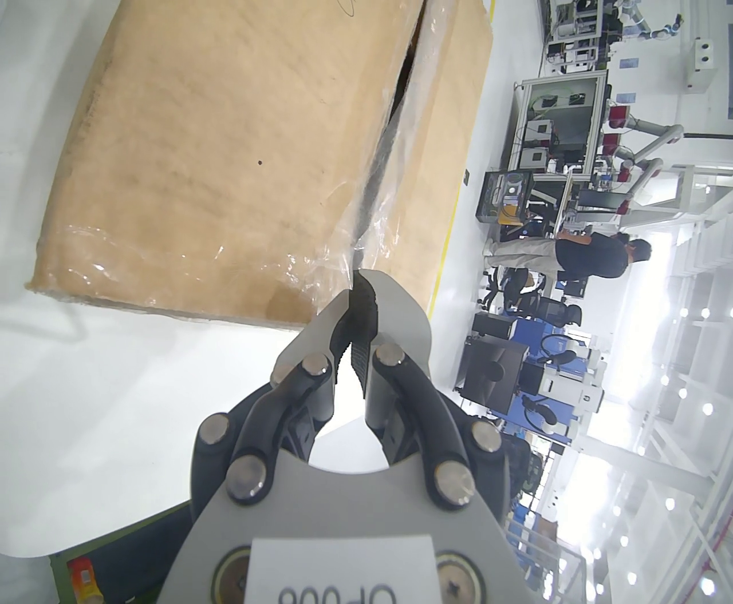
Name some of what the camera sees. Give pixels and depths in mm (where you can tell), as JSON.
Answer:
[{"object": "box", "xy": [230, 171], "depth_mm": 106}, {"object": "clear tape", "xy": [343, 251]}]

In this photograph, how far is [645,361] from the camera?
4.33 m

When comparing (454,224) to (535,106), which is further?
(535,106)

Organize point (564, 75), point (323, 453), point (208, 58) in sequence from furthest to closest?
1. point (564, 75)
2. point (323, 453)
3. point (208, 58)

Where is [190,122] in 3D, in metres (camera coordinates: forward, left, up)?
(0.092, 0.057, 0.058)

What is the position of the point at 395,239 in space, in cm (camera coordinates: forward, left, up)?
(19.9, -2.9, 3.8)

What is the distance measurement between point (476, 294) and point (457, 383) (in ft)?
3.99

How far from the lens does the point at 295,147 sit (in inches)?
4.91

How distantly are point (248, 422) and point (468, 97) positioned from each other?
1.018ft

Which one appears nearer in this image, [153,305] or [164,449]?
[153,305]

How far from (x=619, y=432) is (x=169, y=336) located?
269.31 inches

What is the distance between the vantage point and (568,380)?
2.95m

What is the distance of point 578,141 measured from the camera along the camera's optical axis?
2.92 m

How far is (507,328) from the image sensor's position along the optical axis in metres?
3.41

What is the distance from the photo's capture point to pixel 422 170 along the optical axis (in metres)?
0.21

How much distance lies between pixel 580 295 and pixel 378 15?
554.4 centimetres

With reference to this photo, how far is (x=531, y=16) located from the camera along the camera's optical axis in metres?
3.04

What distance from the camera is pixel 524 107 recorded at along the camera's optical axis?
2919 mm
